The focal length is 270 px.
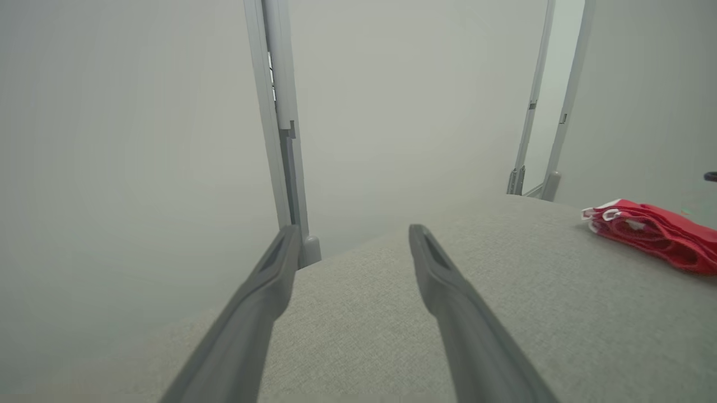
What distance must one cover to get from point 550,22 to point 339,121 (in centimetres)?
91.7

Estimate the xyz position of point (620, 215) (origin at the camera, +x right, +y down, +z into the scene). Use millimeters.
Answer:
(317, 1, 323)

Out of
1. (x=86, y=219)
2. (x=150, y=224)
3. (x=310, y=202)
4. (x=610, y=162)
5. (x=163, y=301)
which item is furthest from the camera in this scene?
(x=610, y=162)

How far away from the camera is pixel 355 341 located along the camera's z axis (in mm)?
219

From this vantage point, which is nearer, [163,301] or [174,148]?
[174,148]

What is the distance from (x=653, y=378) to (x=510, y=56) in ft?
3.207

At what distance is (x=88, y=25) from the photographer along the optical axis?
0.320m

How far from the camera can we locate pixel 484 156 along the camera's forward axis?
0.981 meters

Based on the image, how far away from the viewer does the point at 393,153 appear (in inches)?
28.22

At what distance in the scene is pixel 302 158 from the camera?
1.882 ft

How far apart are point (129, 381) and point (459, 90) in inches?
35.10

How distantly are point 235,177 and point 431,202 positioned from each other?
59.8 centimetres

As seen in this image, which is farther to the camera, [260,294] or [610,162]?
[610,162]

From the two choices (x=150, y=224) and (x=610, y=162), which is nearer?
(x=150, y=224)

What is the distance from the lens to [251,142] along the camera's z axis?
1.627 ft

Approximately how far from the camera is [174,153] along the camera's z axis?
42.7 centimetres

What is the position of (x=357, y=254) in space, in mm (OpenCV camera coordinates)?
(-2, 53, 364)

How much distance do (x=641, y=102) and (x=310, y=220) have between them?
1.043 metres

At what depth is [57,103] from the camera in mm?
327

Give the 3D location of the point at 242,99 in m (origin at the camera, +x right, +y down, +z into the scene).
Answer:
(-0.198, -0.195, 0.465)

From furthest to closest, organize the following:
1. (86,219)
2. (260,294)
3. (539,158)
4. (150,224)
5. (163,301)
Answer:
(539,158) > (163,301) > (150,224) > (86,219) > (260,294)

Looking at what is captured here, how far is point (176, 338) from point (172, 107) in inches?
13.35

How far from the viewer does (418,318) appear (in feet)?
0.782
